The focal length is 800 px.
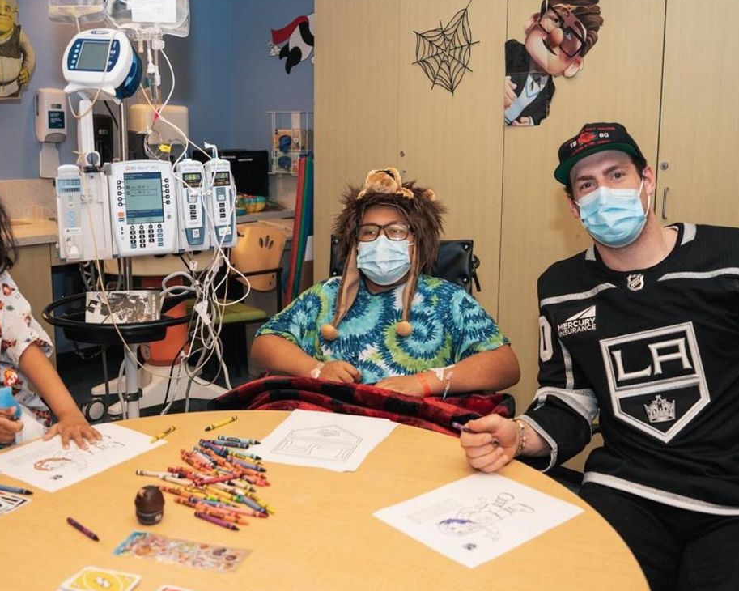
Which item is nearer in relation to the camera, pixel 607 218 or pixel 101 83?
pixel 607 218

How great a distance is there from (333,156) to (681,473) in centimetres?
264

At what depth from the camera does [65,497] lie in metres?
1.34

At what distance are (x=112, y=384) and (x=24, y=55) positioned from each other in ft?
5.73

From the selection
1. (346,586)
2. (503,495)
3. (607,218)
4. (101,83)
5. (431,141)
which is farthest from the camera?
(431,141)

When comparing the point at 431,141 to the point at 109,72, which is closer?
the point at 109,72

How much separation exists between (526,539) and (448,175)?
2.45 metres

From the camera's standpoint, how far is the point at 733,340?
1708 millimetres

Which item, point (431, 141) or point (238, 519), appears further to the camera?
point (431, 141)

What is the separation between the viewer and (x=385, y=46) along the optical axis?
365cm

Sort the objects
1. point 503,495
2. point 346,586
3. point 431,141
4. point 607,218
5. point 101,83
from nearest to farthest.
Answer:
point 346,586, point 503,495, point 607,218, point 101,83, point 431,141

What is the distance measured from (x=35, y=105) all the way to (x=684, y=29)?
3327mm

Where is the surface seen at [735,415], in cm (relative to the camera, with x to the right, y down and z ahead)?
(74, 24, 168)

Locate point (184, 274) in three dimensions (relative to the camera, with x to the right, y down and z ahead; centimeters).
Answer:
(-61, -7, 262)

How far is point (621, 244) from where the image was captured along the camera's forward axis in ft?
5.92

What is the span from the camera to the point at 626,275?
5.87 ft

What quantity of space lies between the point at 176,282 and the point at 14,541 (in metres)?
2.80

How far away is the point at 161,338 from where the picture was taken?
2427 mm

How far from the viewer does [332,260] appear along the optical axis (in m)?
2.53

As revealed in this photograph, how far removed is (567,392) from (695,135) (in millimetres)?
1448

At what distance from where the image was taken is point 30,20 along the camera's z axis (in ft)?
13.9

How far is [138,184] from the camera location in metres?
2.22

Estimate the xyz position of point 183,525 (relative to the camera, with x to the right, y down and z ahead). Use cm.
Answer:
(-29, 36, 126)
